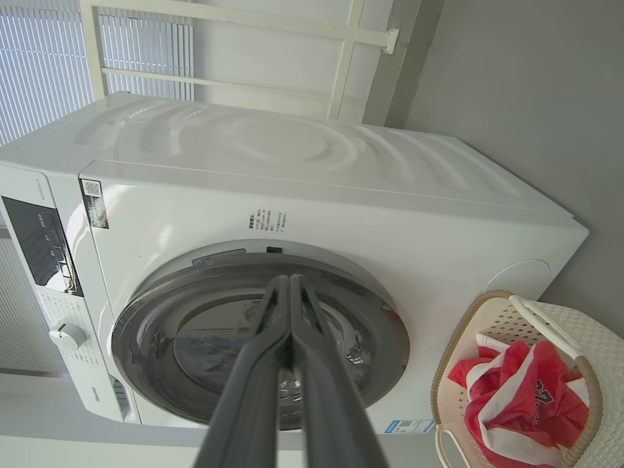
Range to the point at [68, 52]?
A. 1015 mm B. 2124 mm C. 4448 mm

A.

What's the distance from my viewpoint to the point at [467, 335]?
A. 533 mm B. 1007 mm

A.

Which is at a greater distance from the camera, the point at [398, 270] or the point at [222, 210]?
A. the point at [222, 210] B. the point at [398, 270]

B.

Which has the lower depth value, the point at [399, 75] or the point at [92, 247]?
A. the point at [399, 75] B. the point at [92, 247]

B.

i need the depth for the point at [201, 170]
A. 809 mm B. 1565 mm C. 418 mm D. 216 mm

C.

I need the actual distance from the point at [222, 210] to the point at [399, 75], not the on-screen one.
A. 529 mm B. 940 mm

B.

